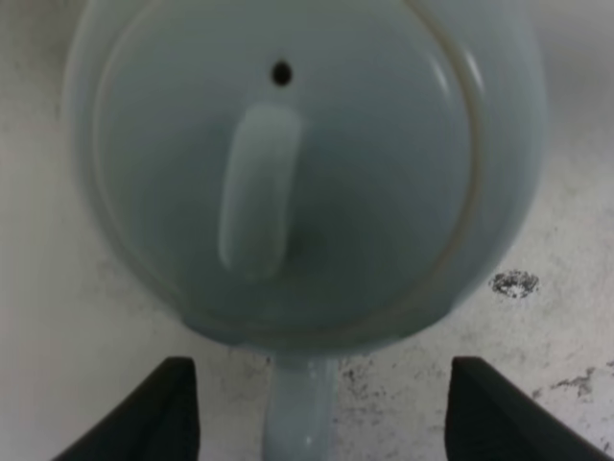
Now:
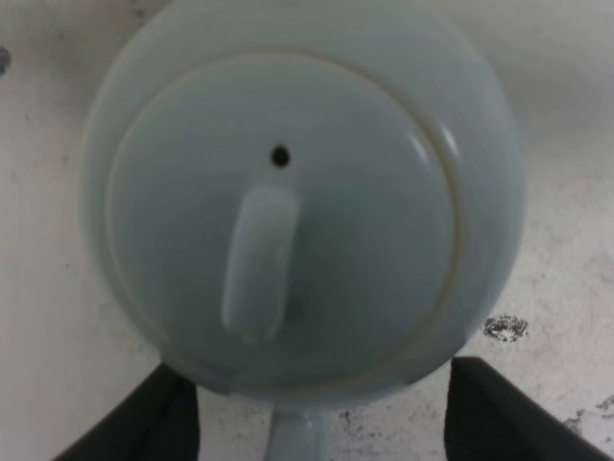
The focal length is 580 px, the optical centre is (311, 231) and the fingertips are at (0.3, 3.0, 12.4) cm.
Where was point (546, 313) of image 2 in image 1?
[557, 268]
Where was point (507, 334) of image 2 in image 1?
[517, 290]
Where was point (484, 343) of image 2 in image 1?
[492, 299]
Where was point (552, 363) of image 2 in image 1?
[562, 320]
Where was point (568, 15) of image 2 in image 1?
out of view
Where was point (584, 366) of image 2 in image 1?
[596, 323]
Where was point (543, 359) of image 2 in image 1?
[553, 316]
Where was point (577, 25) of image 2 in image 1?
out of view
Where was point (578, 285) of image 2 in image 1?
[592, 239]
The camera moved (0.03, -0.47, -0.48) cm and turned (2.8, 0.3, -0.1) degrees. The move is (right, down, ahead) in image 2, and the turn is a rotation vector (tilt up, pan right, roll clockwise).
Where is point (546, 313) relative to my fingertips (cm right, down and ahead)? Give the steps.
Same point in image 1: (557, 268)
Lens distortion: small
Without the rotation = (557, 268) rotated by (-2.8, -0.3, 0.1) degrees = (554, 297)
Parallax in y = 297 - 313 = -16 px
Pixels from centre = 297 - 231 = 66 px
Depth = (focal length * move down - pixels from centre * move ahead) / parallax = (580 * (-0.47) - 66 * (-0.48)) / (-16) = (-272.6 - (-31.68)) / (-16) = -240.92 / (-16) = 15.1 cm
Right of the camera = (x - centre x) * depth / focal length = (546 - 311) * 15.1 / 580 = 6.1 cm
Down from the camera = (y - centre y) * depth / focal length = (313 - 231) * 15.1 / 580 = 2.1 cm
From the fingertips = (right, down, depth) - fingertips = (6.1, 2.1, 15.1) - (0.3, 3.0, 12.4) = (5.8, -0.9, 2.7) cm
Between the fingers? no
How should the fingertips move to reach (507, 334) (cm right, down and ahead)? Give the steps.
Same point in image 1: (517, 290)
Lens distortion: small
Without the rotation = (517, 290) rotated by (-2.8, -0.3, 0.1) degrees = (515, 319)
Parallax in y = 319 - 334 = -15 px
Pixels from centre = 319 - 231 = 88 px
Depth = (focal length * move down - pixels from centre * move ahead) / parallax = (580 * (-0.47) - 88 * (-0.48)) / (-15) = (-272.6 - (-42.24)) / (-15) = -230.36 / (-15) = 15.4 cm
Right of the camera = (x - centre x) * depth / focal length = (507 - 311) * 15.4 / 580 = 5.2 cm
Down from the camera = (y - centre y) * depth / focal length = (334 - 231) * 15.4 / 580 = 2.7 cm
From the fingertips = (right, down, depth) - fingertips = (5.2, 2.7, 15.4) - (0.3, 3.0, 12.4) = (4.9, -0.3, 3.0) cm
Between the fingers? no
